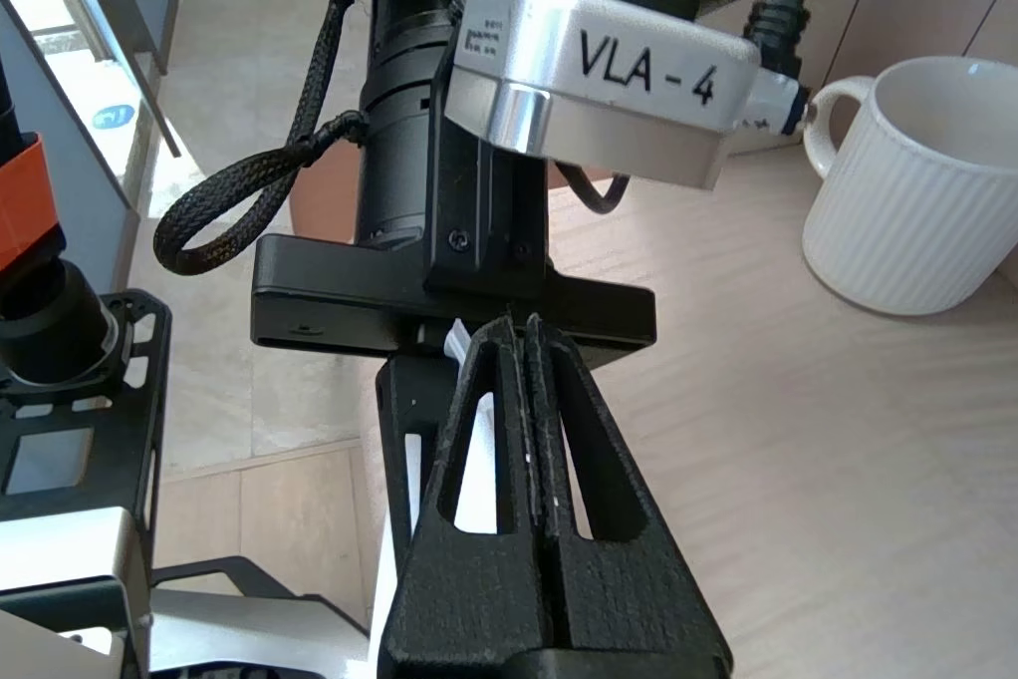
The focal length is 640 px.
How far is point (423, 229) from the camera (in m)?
0.149
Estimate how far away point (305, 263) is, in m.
0.138
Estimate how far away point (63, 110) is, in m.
1.398
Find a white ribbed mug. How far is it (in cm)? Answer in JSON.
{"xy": [929, 188], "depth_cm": 28.2}
